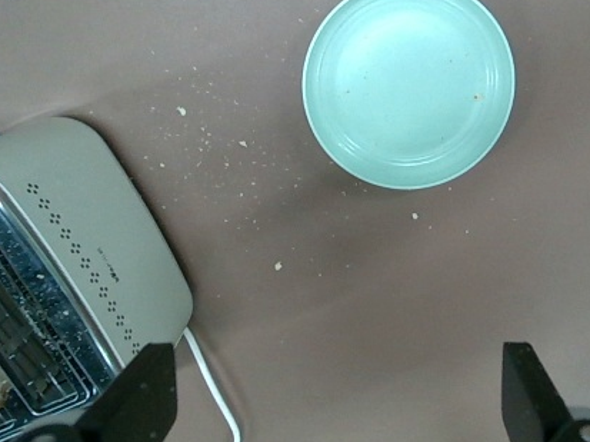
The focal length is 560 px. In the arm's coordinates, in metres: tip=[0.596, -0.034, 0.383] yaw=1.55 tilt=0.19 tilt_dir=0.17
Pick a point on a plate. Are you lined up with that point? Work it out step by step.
Plate: at (407, 80)
Where the gripper would land: (349, 101)
Offset right in the image ≈ 0.057 m
Offset up in the image ≈ 0.019 m
Image right, in the arm's axes = (cos(yaw), sin(yaw)) = (cos(1.55), sin(1.55)) = (0.021, 1.000)
Image up, in the arm's axes = (-sin(yaw), cos(yaw)) = (-1.000, 0.021)
Move = offset right × image right + offset up × image up = 0.057 × (0.021, 1.000) + 0.019 × (-1.000, 0.021) = (-0.018, 0.057) m
Target = tip + move = (0.596, -0.034) + (-0.018, 0.057) = (0.578, 0.023) m
Distance to move = √((-0.018)² + 0.057²) = 0.060 m
Lined up (within 0.02 m)? 0.060 ≥ 0.02, so no
